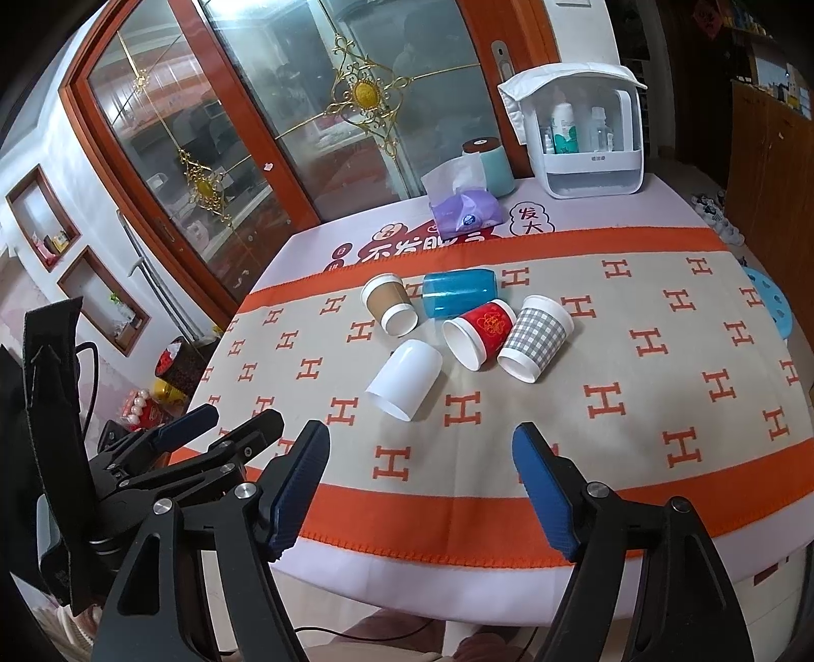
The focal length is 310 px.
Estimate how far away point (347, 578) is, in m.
0.297
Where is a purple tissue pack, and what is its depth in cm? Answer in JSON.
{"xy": [473, 210], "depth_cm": 59.7}
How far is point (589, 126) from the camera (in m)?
0.474
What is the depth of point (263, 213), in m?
1.779
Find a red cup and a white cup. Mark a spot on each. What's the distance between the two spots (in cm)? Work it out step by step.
Red cup: pixel (476, 336), depth ≈ 38.0 cm
White cup: pixel (408, 376), depth ≈ 38.9 cm
Difference across the image ≈ 9.7 cm
Depth difference = 38.9 - 38.0 = 0.9 cm
Distance = √(difference across the image² + depth difference²) = √(9.7² + 0.9²) = 9.7 cm
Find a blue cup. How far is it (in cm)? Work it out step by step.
Location: (451, 295)
Opposite edges: (422, 298), (496, 288)
Apparent span = √((496 - 422)² + (298 - 288)²) = 75 px
True span ≈ 11.2 cm
Distance from the camera = focal length × true span / apparent span = 310 × 11.2 / 75 = 46.3 cm
